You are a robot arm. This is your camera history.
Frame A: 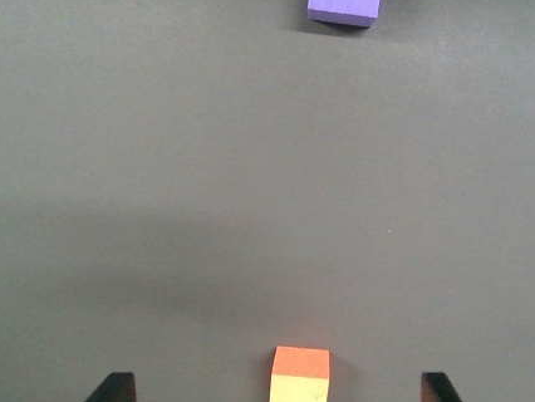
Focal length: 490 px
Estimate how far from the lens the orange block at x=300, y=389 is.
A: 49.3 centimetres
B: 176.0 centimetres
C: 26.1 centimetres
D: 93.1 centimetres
A
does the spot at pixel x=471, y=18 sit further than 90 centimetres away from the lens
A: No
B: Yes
A
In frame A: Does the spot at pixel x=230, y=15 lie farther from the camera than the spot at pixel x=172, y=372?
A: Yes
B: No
B
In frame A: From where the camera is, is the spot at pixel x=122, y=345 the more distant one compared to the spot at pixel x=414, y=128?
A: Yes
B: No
A
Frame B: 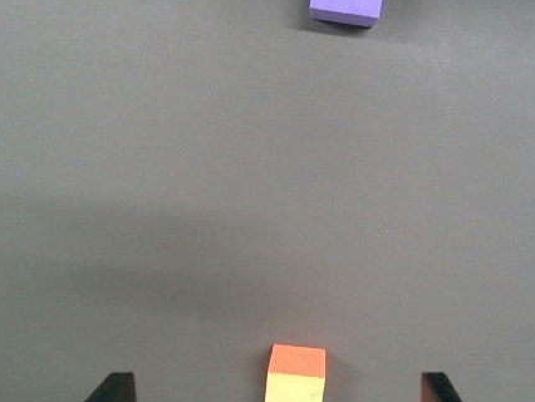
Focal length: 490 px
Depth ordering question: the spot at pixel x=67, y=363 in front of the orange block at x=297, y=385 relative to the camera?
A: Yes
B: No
B
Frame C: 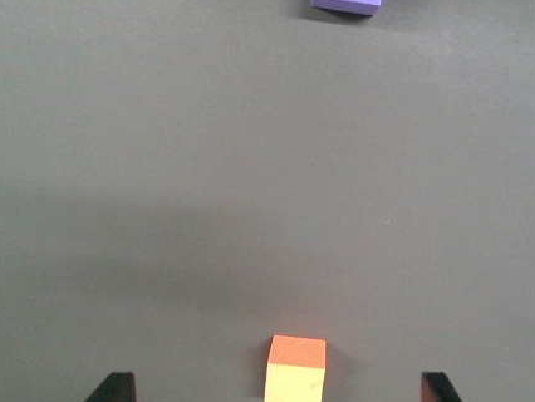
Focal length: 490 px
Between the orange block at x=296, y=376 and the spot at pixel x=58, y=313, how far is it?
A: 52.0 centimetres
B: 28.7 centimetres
B
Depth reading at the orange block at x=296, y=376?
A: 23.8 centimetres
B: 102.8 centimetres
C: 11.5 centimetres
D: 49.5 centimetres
D
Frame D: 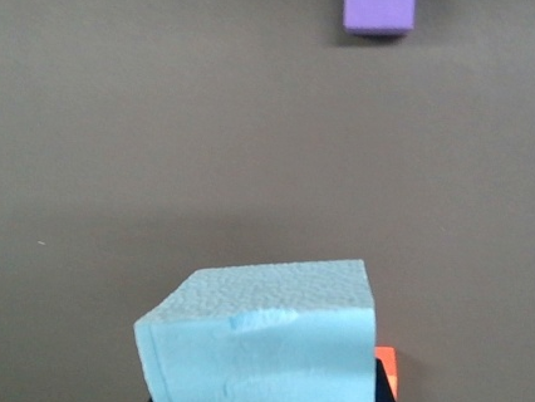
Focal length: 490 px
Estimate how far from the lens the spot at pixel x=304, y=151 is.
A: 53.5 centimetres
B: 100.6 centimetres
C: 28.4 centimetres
A
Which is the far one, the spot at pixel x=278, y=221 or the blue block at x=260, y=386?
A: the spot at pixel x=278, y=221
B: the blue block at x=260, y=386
A
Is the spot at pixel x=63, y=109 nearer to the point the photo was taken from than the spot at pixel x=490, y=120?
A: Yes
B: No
B
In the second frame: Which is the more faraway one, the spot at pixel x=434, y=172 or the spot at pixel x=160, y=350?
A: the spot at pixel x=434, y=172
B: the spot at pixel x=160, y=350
B
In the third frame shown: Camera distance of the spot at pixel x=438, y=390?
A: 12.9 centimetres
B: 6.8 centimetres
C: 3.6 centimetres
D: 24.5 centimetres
A
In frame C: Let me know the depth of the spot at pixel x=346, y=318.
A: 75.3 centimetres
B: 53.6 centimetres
B
